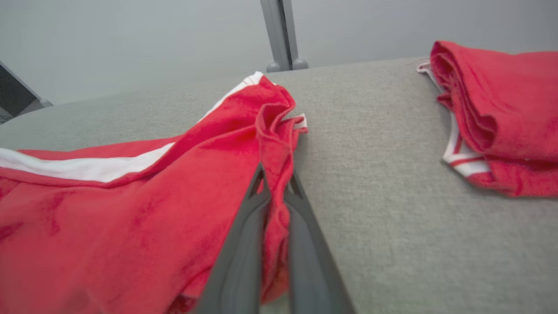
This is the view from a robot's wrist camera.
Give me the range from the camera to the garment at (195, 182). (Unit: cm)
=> 13 cm.
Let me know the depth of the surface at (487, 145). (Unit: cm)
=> 12 cm.
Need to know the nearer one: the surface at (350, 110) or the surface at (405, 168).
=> The surface at (405, 168).
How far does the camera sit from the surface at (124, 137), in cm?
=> 23 cm.
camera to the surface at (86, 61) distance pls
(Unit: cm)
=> 66 cm.
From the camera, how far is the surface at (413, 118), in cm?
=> 17 cm.
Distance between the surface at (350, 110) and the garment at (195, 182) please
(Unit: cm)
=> 14 cm.
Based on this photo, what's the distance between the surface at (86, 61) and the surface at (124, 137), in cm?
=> 67 cm.
